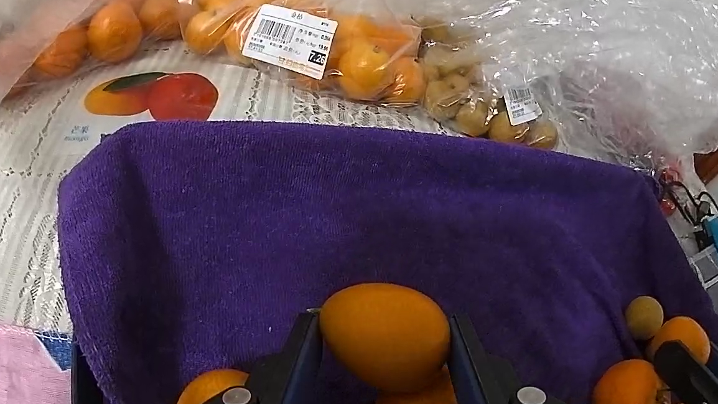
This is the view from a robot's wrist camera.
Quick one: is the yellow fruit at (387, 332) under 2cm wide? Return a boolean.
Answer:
false
